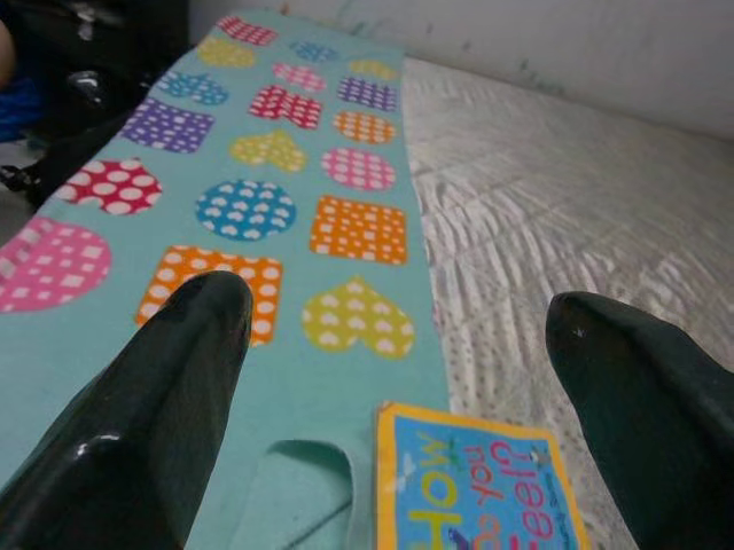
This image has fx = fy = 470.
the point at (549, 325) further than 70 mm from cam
yes
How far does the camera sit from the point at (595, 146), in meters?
1.156 m
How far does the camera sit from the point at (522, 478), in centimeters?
41.5 cm
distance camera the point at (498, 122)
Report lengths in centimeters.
110.9 cm
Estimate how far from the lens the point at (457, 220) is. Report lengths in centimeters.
73.3 cm
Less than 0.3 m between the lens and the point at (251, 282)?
no
